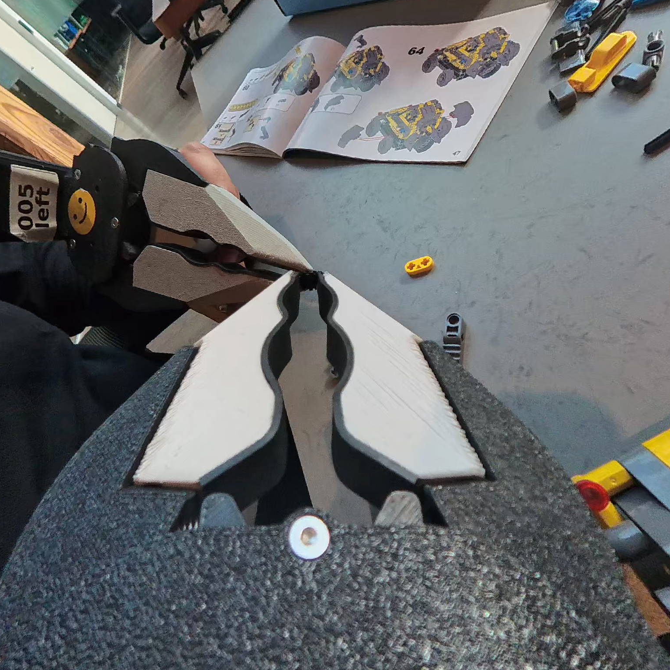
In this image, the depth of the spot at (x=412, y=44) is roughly 270 mm.
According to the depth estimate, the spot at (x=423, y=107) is 246 mm from the camera.
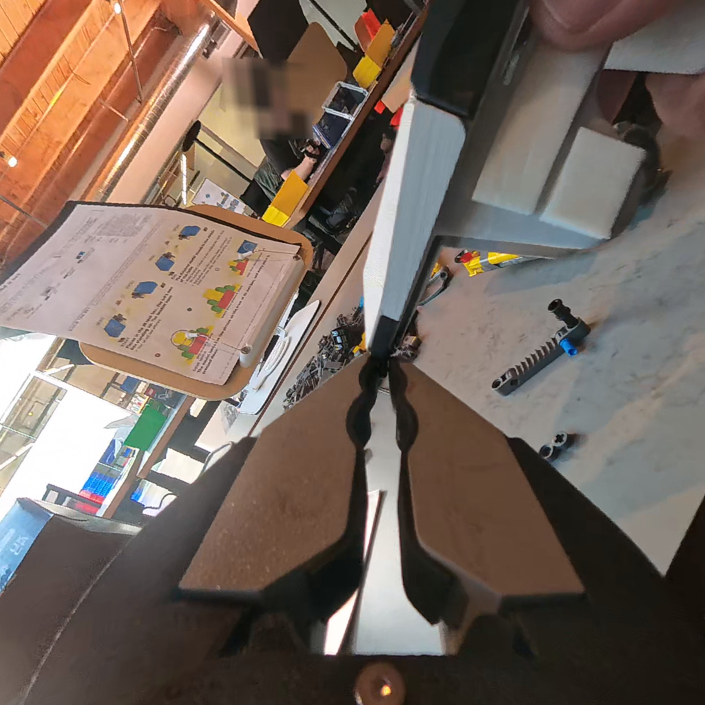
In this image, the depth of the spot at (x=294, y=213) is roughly 2052 mm.
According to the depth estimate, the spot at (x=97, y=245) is 737 mm from the camera.
